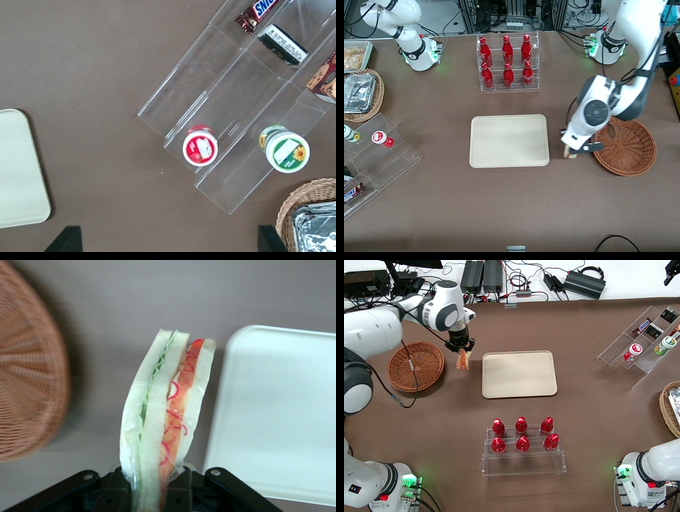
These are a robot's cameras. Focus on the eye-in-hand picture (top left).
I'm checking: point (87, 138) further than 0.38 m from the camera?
yes
